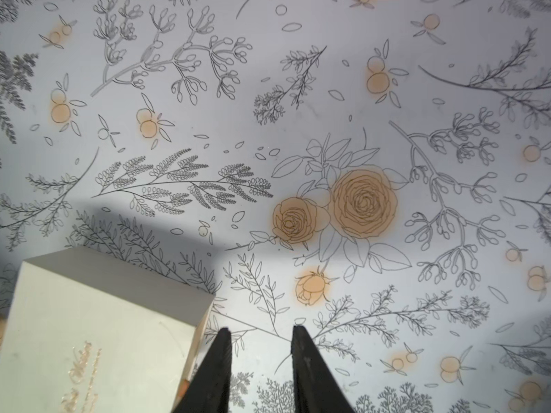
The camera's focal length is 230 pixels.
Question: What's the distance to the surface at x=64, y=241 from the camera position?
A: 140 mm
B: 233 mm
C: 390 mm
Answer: A

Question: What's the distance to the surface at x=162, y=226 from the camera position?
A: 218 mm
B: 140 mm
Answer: B

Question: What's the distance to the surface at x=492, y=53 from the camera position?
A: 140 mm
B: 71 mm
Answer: A

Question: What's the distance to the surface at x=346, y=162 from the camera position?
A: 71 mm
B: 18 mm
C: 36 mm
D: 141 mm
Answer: D

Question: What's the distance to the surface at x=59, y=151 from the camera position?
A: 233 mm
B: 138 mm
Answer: B

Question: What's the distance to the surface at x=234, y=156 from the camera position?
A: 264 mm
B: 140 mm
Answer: B

